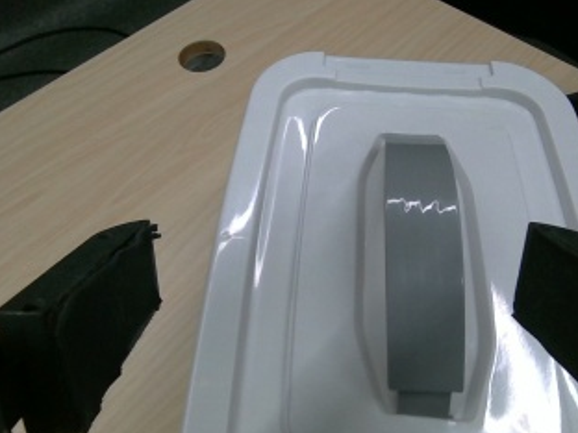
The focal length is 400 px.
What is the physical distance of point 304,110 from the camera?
217mm

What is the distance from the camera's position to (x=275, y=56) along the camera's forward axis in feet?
1.393

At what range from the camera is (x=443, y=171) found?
148 mm

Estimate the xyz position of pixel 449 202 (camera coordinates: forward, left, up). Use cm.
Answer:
(13.8, -5.6, 0.5)

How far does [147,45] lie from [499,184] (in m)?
0.395

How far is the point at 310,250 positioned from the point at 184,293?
0.159m

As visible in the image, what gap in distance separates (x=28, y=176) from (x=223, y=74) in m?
0.204

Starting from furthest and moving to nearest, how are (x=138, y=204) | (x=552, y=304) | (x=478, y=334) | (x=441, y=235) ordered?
(x=138, y=204) → (x=478, y=334) → (x=441, y=235) → (x=552, y=304)

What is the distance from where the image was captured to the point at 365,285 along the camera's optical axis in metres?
0.163

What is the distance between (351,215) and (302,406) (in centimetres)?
8.2

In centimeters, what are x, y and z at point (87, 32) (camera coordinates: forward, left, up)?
(146.8, 72.6, 66.7)

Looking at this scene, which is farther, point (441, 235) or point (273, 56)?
point (273, 56)

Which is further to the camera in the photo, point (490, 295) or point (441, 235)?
point (490, 295)

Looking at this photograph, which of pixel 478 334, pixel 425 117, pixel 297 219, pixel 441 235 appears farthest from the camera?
pixel 425 117

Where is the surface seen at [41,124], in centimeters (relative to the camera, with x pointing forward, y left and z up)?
(38.9, 23.6, 8.8)

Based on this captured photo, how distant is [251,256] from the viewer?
0.172 m

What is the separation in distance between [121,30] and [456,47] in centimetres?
139.7

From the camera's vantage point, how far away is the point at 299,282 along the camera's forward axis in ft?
0.550

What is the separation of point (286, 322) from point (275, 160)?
0.265ft

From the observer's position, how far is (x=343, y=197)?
0.188 m

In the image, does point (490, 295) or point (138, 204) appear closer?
point (490, 295)

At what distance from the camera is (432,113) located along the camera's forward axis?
21.4cm

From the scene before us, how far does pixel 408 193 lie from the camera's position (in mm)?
142
